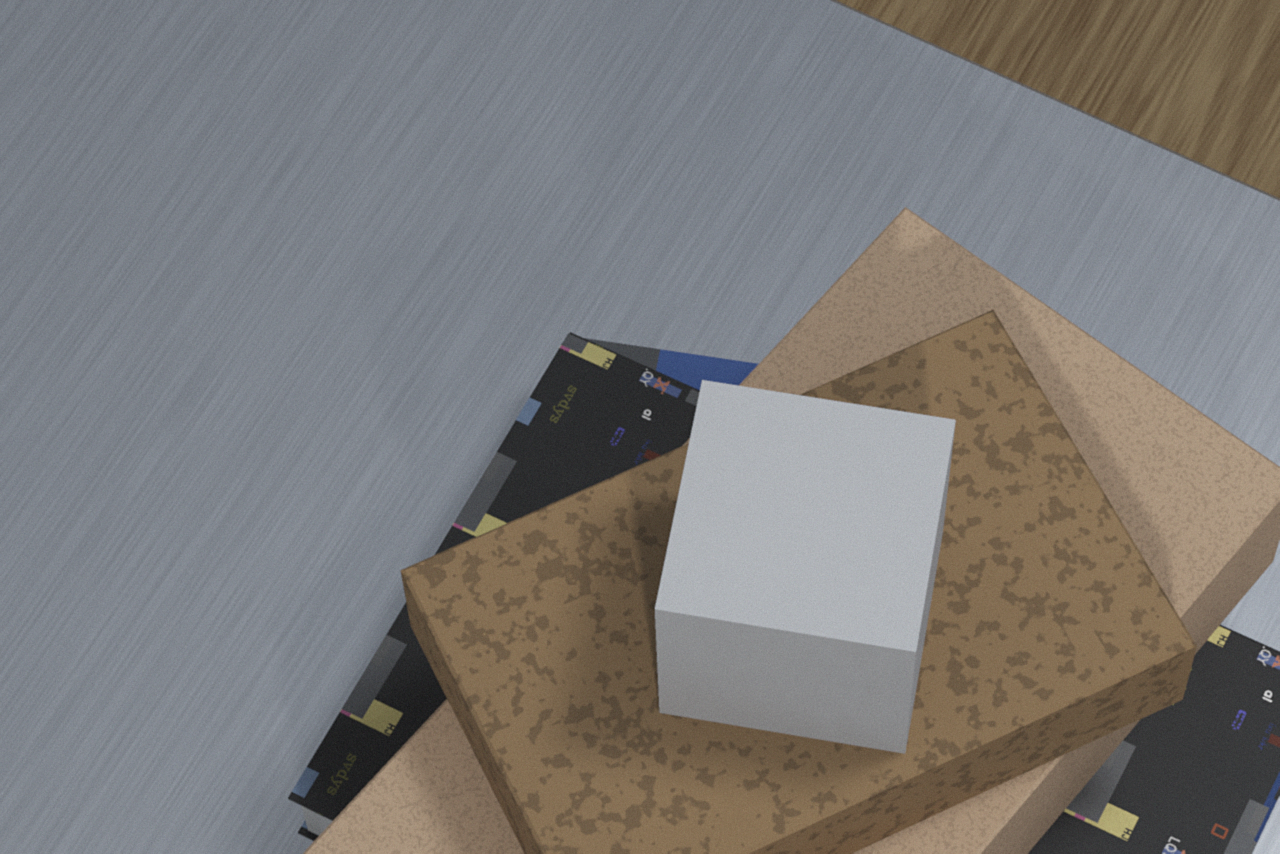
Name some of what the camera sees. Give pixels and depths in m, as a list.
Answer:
- box (993, 670): 0.792 m

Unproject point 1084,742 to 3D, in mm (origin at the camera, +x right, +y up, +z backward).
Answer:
(97, -69, -814)

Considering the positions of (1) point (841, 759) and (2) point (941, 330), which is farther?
(2) point (941, 330)

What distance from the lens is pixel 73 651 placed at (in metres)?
0.920

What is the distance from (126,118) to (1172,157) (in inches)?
10.86

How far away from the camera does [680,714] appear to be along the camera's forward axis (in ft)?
2.584

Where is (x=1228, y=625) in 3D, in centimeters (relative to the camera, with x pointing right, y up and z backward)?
(14.4, -4.9, -91.7)

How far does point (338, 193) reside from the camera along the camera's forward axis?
38.55 inches

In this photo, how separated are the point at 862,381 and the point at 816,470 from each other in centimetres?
7.2

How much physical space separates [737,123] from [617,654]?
0.232 m

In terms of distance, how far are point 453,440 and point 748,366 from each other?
0.077 m

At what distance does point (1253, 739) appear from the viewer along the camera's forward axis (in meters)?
0.864

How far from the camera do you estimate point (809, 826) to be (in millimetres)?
778

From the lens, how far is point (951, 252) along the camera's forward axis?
87.4 centimetres

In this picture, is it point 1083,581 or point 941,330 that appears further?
point 941,330

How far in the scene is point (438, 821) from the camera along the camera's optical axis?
811mm

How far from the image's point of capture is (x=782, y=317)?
0.959m

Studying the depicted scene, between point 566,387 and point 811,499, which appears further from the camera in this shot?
point 566,387
